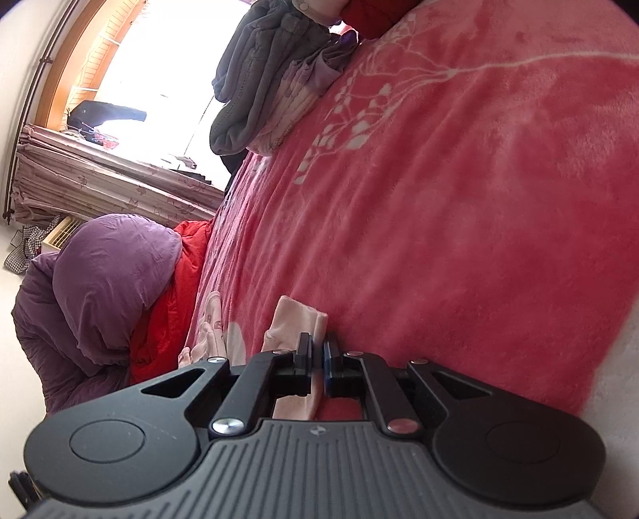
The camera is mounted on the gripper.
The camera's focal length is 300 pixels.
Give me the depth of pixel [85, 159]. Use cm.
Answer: 164.7
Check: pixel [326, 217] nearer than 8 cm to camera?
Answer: Nope
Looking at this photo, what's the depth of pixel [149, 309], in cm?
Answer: 69.6
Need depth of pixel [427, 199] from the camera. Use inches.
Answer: 5.0
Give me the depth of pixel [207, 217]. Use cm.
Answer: 208.2
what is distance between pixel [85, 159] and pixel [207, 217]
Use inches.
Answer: 44.9
